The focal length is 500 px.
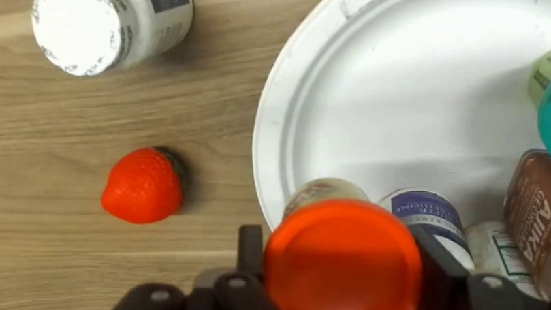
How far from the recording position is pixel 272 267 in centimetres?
15.0

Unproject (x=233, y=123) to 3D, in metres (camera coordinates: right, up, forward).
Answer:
(-0.024, 0.018, 0.290)

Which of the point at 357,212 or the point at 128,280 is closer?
the point at 357,212

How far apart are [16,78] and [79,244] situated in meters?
0.12

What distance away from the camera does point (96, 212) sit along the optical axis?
0.33m

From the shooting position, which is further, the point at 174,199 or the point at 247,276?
the point at 174,199

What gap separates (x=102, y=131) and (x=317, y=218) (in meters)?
0.20

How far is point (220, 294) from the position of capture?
0.12 metres

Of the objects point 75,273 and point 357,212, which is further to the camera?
point 75,273

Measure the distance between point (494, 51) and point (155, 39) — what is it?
16.1 cm

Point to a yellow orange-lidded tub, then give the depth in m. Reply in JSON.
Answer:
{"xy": [343, 290], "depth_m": 0.151}

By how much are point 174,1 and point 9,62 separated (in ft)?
0.43

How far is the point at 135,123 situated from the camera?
0.988ft

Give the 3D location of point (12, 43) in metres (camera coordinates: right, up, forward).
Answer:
(-0.158, 0.067, 0.296)

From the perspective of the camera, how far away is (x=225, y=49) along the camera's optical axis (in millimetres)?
276

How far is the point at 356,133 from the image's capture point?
0.913ft

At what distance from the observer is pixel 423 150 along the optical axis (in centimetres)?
27.6

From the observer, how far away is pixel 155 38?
0.23 meters

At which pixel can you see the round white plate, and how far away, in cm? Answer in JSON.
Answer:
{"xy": [398, 76], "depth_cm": 26.4}
